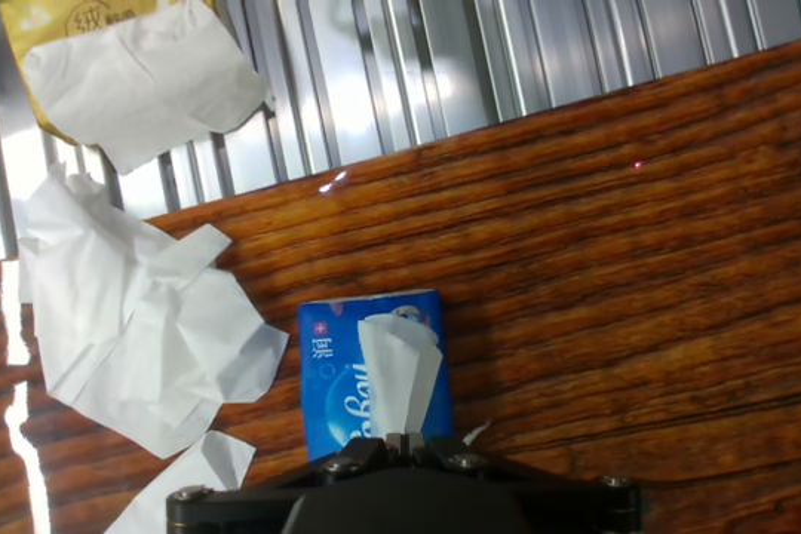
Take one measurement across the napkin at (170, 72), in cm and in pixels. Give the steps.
Physical span ≈ 12.8 cm
Edge pixels: (51, 122), (236, 45)
Span in the image = √((236 - 51)² + (122 - 45)²) = 200 px
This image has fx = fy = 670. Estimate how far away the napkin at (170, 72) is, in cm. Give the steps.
Depth = focal length · physical span / span in the image = 670 · 12.8 / 200 = 42.9 cm
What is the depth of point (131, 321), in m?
0.451
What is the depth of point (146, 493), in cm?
46.2
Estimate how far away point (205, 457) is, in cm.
45.7
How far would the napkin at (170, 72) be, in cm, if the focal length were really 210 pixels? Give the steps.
Depth = focal length · physical span / span in the image = 210 · 12.8 / 200 = 13.4 cm
